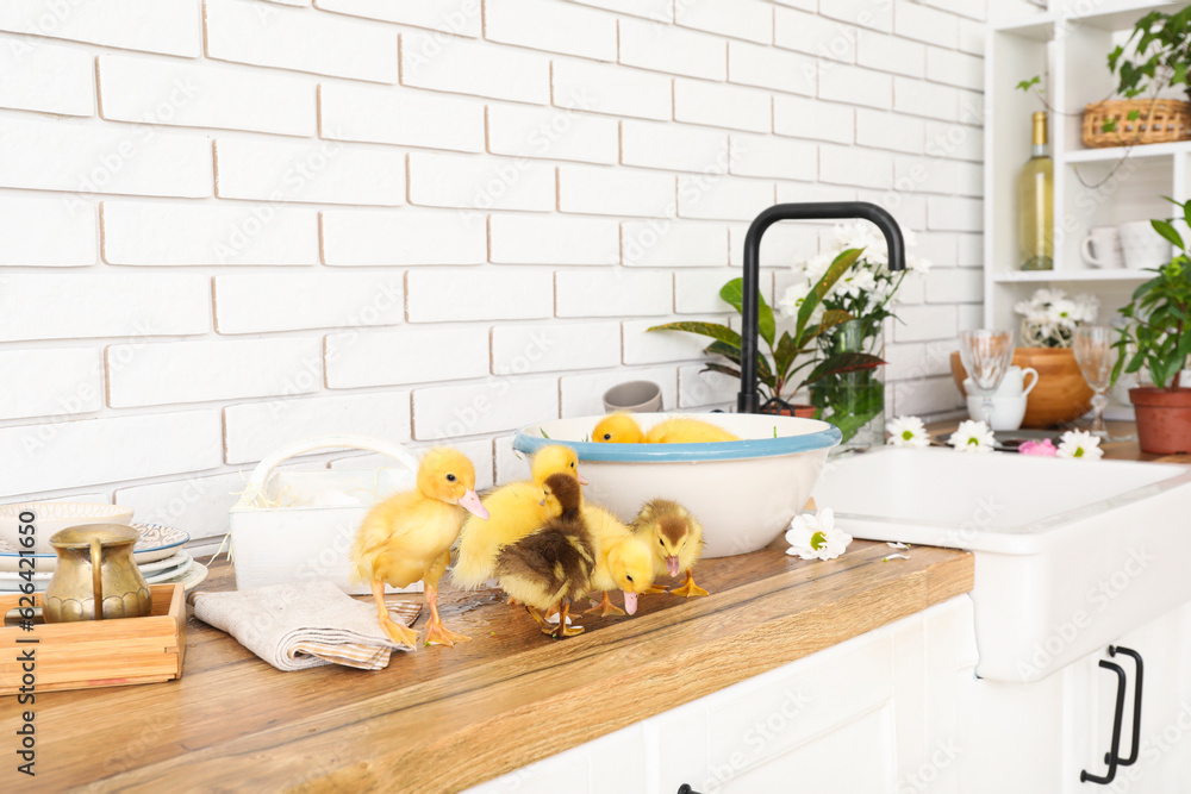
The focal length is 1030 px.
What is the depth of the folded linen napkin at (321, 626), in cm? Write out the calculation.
Edges: (193, 610), (421, 608)
Real size ≈ 17.0 cm
Size in the image = √((421 − 193)² + (610 − 608)²) = 228 px
Distance = focal length × real size ÷ size in the image = 1030 × 17.0 ÷ 228 = 76.8 cm
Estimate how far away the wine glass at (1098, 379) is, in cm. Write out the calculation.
Edges: (1092, 325), (1099, 437)
Real size ≈ 20.1 cm
Size in the image = √((1099 − 1092)² + (437 − 325)²) = 112 px
Distance = focal length × real size ÷ size in the image = 1030 × 20.1 ÷ 112 = 184.8 cm
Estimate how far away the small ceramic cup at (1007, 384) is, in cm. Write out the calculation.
Edges: (963, 381), (1037, 381)
Real size ≈ 13.8 cm
Size in the image = 1037 − 963 = 74 px
Distance = focal length × real size ÷ size in the image = 1030 × 13.8 ÷ 74 = 192.1 cm
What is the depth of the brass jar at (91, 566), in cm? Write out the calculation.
Edges: (43, 602), (152, 602)
Real size ≈ 7.5 cm
Size in the image = 152 − 43 = 109 px
Distance = focal length × real size ÷ size in the image = 1030 × 7.5 ÷ 109 = 70.9 cm
